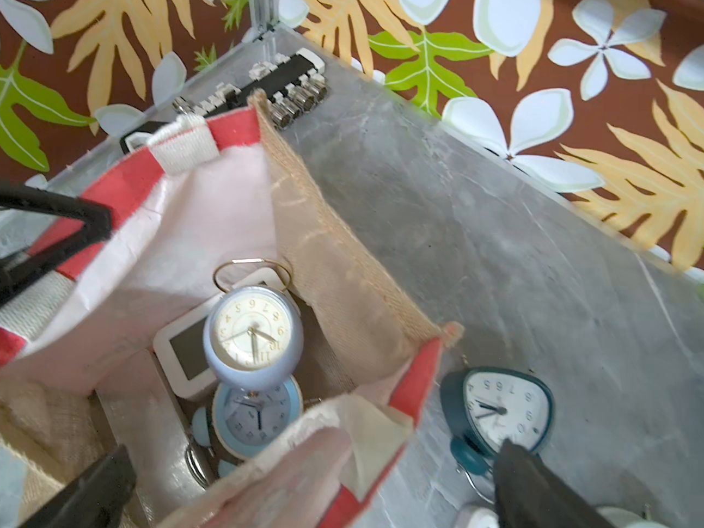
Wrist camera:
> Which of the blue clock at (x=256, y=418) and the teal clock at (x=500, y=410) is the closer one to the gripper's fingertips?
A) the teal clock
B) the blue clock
B
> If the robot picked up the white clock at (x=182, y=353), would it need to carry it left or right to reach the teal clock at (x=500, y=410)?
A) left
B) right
B
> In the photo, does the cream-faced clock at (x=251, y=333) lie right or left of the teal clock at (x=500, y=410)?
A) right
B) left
B
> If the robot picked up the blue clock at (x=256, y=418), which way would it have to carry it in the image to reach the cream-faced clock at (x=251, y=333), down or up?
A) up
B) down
A
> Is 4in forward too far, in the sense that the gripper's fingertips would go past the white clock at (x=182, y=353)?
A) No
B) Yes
A
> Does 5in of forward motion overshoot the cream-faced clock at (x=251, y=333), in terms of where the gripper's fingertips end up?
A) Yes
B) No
B
